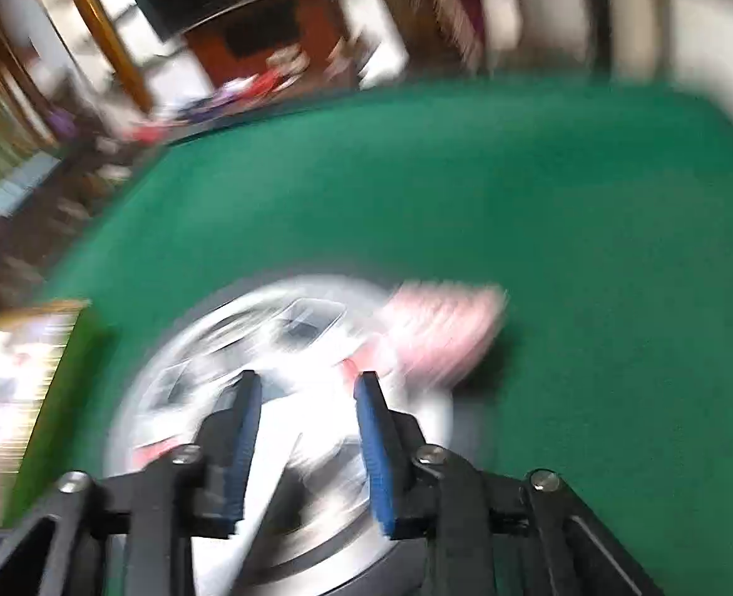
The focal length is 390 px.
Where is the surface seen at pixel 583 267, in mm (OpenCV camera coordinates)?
(129, -16, 201)

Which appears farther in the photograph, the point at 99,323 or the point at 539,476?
the point at 99,323

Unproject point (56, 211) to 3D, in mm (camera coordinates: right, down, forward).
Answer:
(-1388, -389, 1299)

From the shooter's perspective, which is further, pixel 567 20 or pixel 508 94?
pixel 567 20

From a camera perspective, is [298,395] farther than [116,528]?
Yes

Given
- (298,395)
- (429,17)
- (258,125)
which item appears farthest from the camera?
(429,17)

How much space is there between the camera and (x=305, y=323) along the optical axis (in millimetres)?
230

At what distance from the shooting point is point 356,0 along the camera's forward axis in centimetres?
157.3

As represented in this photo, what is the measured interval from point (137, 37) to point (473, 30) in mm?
2358

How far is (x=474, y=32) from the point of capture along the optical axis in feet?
2.672

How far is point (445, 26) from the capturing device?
0.807 metres

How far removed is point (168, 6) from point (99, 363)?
240.1 centimetres

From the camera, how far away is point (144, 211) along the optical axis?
16.74 inches

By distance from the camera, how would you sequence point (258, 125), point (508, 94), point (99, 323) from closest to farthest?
point (99, 323), point (508, 94), point (258, 125)

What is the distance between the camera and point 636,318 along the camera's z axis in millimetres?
171

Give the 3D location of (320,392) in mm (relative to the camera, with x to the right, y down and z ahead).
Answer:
(-23, 50, 196)

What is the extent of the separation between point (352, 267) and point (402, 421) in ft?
0.532

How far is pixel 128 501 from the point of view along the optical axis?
6.0cm

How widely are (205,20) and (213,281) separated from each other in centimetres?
224.8

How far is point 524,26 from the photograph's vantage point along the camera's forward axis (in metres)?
1.412

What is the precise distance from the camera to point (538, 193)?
0.821 feet

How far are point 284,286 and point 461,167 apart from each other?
0.169 metres

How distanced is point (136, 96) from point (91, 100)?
57.3 centimetres
